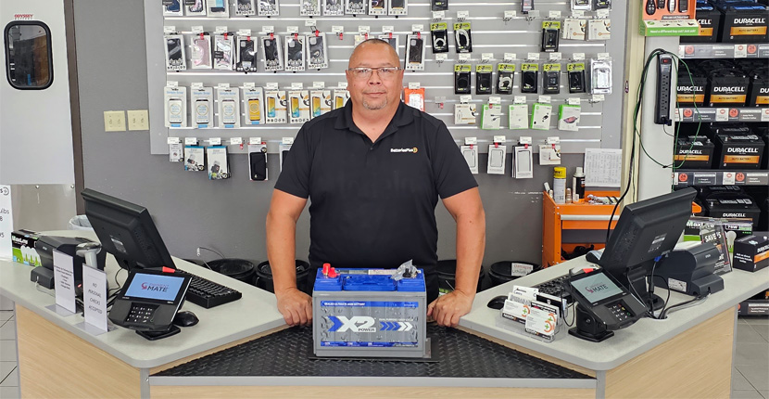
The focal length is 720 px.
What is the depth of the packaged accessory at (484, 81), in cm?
479.3
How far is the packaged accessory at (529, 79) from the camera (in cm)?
478.5
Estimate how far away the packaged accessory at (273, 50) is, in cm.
477.3
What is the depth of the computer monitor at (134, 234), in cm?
258.6
